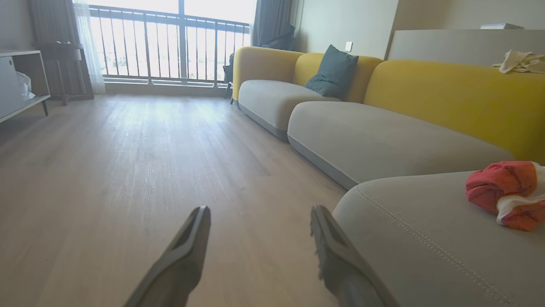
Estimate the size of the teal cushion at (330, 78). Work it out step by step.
Real span ≈ 33.3 cm
Endpoints: (323, 95), (344, 52)
Span in pixels = √((344 - 323)² + (95 - 52)²) = 48 px
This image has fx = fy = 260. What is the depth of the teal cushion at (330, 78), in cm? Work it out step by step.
Distance = focal length · real span / span in pixels = 260 · 33.3 / 48 = 180.4 cm
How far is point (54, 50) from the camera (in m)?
2.159
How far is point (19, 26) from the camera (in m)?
2.067
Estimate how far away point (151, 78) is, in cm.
308.9
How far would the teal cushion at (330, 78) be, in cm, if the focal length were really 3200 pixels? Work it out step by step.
Distance = focal length · real span / span in pixels = 3200 · 33.3 / 48 = 2220.0 cm
